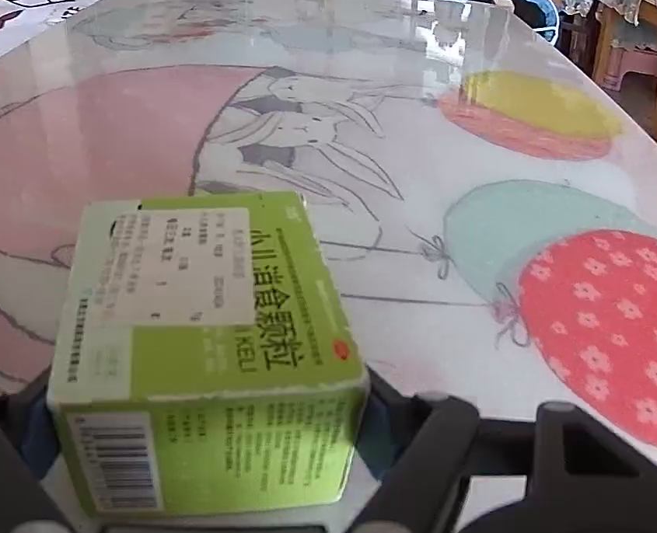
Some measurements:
The table at (411, 121) has a depth from the camera of 369 mm.
The surface at (71, 62) lies at roughly 444 mm from the camera.
Looking at the surface at (99, 226) and the surface at (386, 511), the one further back is the surface at (99, 226).
The camera depth at the surface at (16, 281) is 208 mm.
The camera sees the surface at (490, 210) at a depth of 282 mm.
The camera sees the surface at (438, 179) at a depth of 304 mm.
